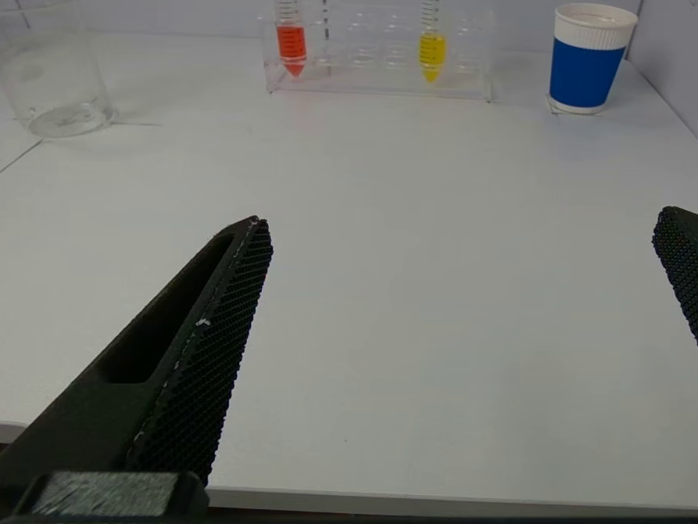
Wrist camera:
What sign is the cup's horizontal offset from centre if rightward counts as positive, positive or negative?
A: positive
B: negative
A
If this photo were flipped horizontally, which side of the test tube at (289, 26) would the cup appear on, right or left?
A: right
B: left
B
